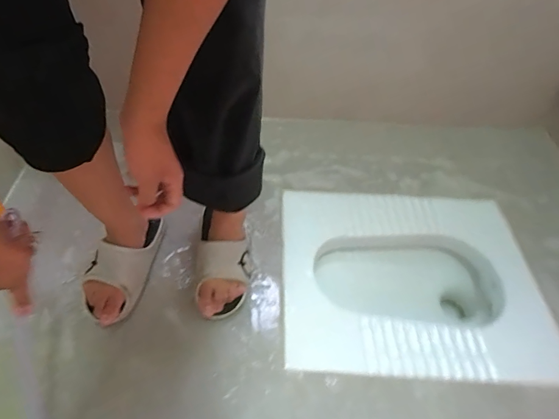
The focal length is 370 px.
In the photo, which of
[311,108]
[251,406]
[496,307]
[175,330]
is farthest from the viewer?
[311,108]

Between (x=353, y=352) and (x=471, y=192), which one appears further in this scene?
(x=471, y=192)

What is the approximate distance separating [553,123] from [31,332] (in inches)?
57.11

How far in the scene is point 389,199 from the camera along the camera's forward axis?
3.389ft

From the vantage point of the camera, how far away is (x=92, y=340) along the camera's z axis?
0.73 metres

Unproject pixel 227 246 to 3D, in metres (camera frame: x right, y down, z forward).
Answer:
(-0.111, 0.079, 0.777)

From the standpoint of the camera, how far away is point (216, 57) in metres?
0.44

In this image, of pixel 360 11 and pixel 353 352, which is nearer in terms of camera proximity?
pixel 353 352

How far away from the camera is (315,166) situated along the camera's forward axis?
110.3 cm

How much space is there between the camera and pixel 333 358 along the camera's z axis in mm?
757

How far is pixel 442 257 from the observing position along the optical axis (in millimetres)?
1087

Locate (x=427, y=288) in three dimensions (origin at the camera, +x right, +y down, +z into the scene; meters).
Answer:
(0.402, 0.217, 1.067)

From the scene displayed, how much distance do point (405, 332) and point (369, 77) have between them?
79.0cm

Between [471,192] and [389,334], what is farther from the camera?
[471,192]

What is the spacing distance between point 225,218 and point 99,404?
43.1cm

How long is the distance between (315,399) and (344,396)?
0.05 meters

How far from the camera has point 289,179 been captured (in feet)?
3.40

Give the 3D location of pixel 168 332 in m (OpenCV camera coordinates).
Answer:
(-0.234, 0.257, 0.759)

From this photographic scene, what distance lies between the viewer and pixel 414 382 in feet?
2.40

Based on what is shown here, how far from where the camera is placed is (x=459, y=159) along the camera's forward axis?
1.11m

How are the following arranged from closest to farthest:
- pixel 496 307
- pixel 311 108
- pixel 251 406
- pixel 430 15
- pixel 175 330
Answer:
pixel 251 406 < pixel 175 330 < pixel 496 307 < pixel 430 15 < pixel 311 108

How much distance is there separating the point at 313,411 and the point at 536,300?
1.901 feet

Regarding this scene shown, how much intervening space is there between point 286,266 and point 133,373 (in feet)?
1.30
